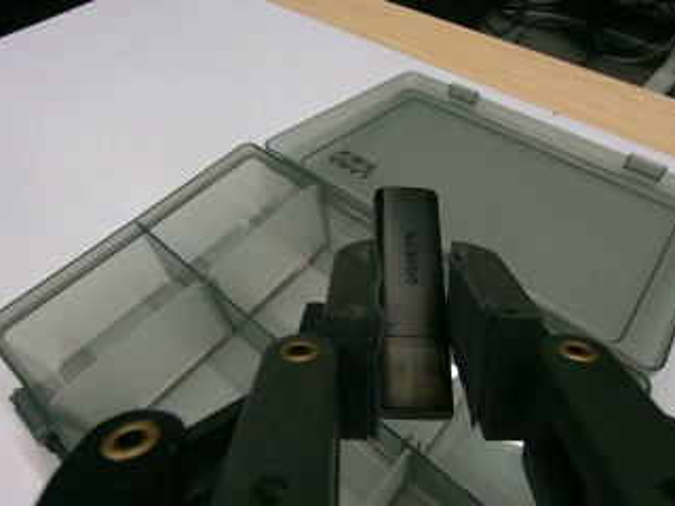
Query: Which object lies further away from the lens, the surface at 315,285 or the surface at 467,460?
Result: the surface at 315,285
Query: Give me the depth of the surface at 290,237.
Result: 20.7 cm
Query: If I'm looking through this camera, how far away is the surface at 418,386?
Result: 8.4 cm
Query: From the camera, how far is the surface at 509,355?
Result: 7.0 cm
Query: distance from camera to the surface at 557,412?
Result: 5.9 cm
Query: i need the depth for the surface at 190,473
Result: 6.3 cm
